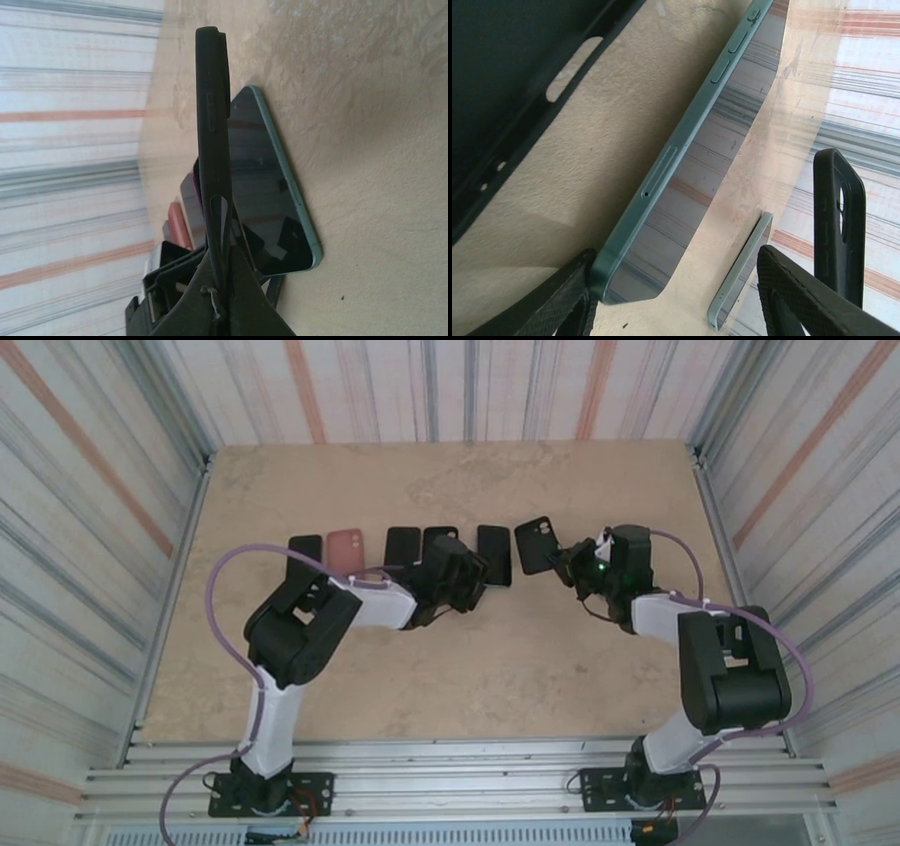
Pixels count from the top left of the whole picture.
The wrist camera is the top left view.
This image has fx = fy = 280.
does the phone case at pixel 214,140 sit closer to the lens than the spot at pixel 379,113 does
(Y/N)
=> Y
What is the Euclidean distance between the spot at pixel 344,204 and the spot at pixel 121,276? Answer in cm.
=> 77.2 centimeters
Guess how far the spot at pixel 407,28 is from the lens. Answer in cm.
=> 11.9 centimeters
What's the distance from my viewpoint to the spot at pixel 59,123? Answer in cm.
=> 61.5 centimeters
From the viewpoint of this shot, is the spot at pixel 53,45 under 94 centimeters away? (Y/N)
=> Y
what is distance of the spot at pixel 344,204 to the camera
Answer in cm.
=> 16.2 centimeters
